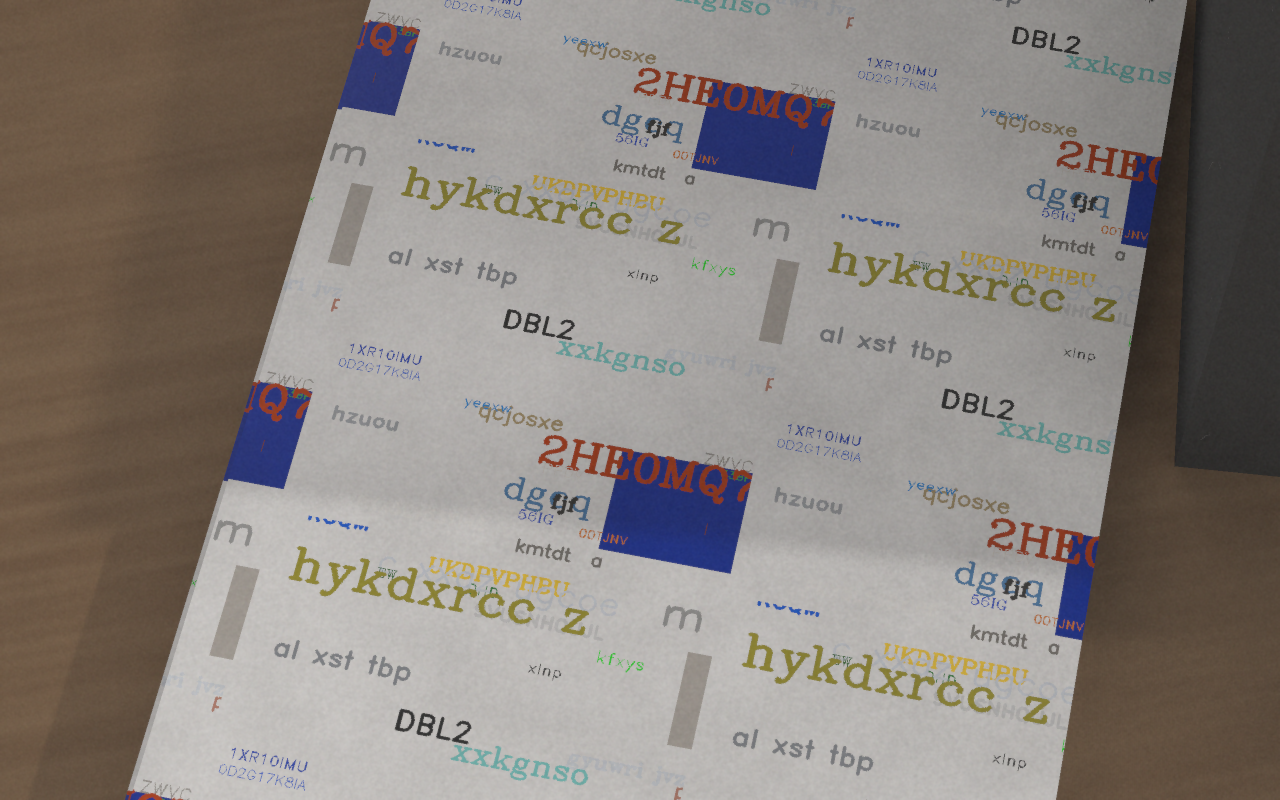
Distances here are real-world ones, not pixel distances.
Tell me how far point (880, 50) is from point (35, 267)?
0.484ft

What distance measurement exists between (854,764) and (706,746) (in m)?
0.022

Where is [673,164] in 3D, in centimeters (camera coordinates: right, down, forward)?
(0.6, -3.9, 55.1)

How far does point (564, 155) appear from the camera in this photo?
552 millimetres

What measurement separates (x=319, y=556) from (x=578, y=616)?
1.65 inches

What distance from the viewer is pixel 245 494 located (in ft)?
1.712

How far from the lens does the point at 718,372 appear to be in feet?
1.744

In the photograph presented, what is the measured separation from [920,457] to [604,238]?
0.212 feet

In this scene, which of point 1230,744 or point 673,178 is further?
point 673,178

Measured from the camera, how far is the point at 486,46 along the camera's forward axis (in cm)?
56.2

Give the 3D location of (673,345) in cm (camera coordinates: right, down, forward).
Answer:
(0.5, -0.9, 53.4)

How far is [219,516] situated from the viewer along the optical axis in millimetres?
520

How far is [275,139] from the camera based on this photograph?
569 millimetres

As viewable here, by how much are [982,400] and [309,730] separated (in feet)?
0.391

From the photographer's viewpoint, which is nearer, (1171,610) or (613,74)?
(1171,610)

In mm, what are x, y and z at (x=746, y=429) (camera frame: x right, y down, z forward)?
(17, 5, 527)

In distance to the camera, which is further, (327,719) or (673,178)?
(673,178)

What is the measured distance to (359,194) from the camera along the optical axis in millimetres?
548

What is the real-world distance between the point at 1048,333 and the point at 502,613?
3.95 inches

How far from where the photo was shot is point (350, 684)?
0.506 meters

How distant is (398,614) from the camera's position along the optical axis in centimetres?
51.2
